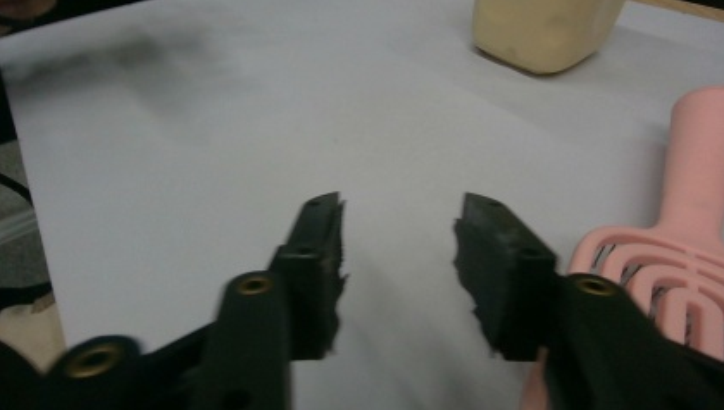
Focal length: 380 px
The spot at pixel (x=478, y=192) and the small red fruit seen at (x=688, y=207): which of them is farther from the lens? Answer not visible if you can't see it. not visible
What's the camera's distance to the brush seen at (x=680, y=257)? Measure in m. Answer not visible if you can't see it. 0.132 meters.
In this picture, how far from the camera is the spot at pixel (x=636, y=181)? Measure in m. 0.196 meters.
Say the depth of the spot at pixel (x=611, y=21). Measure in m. 0.264 meters.
